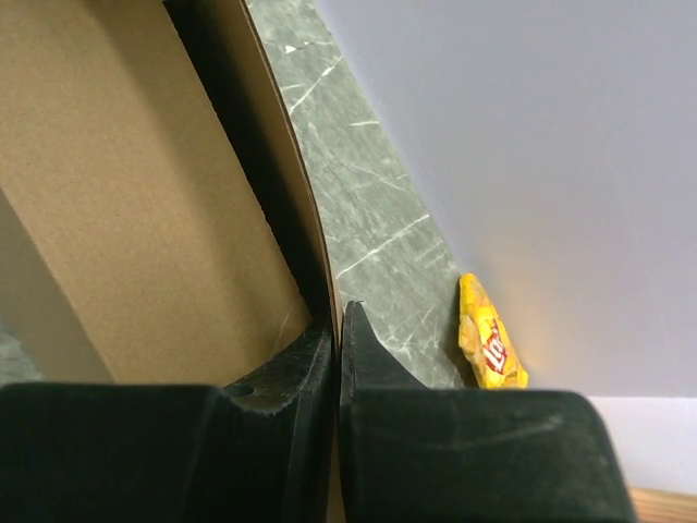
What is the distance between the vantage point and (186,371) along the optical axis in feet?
0.401

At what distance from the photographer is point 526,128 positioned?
1.668 ft

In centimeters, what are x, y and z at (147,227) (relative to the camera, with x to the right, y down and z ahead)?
(-5.9, -0.9, 12.1)

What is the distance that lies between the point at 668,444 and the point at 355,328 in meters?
0.644

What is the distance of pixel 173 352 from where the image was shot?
0.395 feet

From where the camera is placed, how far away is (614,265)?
1.819ft

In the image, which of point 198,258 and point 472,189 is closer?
point 198,258

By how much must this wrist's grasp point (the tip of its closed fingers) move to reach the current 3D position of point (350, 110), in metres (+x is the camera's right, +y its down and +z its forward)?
(-0.003, -0.201, 0.376)

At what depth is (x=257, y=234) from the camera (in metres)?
0.143

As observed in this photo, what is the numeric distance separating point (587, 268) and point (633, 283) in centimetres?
5.8

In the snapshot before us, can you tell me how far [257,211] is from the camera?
0.471ft

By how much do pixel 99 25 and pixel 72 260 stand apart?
66 mm

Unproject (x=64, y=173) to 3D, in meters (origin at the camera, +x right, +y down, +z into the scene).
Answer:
(-0.076, -0.022, 0.110)

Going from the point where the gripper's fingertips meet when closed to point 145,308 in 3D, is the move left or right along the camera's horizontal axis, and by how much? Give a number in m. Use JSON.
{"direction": "left", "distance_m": 0.053}

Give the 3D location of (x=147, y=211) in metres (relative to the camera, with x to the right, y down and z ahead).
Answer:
(-0.059, -0.013, 0.121)

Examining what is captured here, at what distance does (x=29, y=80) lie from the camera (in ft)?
0.353

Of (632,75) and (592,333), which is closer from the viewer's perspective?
(632,75)

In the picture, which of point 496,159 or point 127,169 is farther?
point 496,159

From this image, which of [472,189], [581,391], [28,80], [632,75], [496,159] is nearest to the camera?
[28,80]

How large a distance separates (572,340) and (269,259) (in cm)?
63.3

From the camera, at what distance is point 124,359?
0.113 meters

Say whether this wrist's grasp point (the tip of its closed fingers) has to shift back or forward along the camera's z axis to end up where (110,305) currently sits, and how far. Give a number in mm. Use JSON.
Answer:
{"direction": "back", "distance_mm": 38}

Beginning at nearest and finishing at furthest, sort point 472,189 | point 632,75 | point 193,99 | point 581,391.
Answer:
point 193,99
point 632,75
point 472,189
point 581,391

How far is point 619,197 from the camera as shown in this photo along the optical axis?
506 mm

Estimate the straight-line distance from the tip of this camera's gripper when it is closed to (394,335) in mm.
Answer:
364

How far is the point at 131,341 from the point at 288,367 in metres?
0.054

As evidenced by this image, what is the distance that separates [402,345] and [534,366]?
32.6 cm
